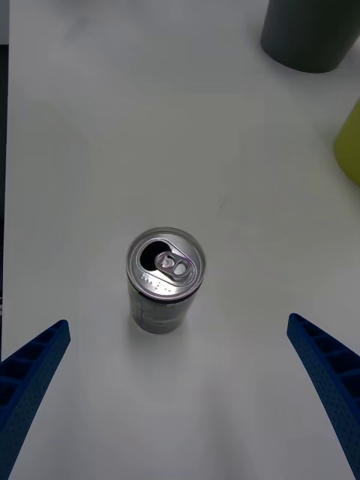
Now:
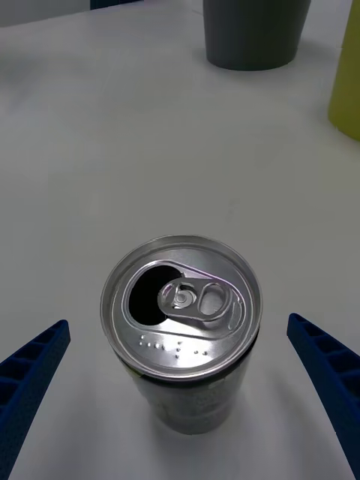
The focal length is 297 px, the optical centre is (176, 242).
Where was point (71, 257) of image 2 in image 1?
[100, 200]
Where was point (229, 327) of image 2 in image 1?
[184, 282]
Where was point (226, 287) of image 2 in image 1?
[190, 263]
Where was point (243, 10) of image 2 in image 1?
[304, 11]
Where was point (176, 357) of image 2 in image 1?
[156, 288]
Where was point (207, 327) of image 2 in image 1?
[174, 279]
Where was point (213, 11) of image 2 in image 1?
[278, 0]
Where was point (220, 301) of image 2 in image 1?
[184, 269]
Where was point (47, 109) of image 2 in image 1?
[102, 51]
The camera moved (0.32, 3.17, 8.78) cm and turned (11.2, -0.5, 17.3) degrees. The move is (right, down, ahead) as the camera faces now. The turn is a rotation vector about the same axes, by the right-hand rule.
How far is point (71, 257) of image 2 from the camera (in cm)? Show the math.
Same point in image 1: (100, 200)
Lens distortion: small
Corrected for the turn = (100, 200) rotated by (-11.2, 0.5, -17.3) degrees = (102, 282)
Disparity in x = 102 - 71 = 31 px
Pixels from centre = 102 - 176 = -74 px
Depth = (focal length · move right - pixels from centre · move ahead) / disparity = (297 · 0.32 - (-74) · 8.78) / 31 = (95.04 - (-649.72)) / 31 = 744.76 / 31 = 24.0 cm
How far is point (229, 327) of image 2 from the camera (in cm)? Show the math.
Same point in image 1: (184, 282)
Lens distortion: small
Corrected for the turn = (184, 282) rotated by (-11.2, 0.5, -17.3) degrees = (208, 338)
Disparity in x = 208 - 229 = -21 px
Pixels from centre = 208 - 176 = 32 px
Depth = (focal length · move right - pixels from centre · move ahead) / disparity = (297 · 0.32 - 32 · 8.78) / (-21) = (95.04 - 280.96) / (-21) = -185.92 / (-21) = 8.9 cm
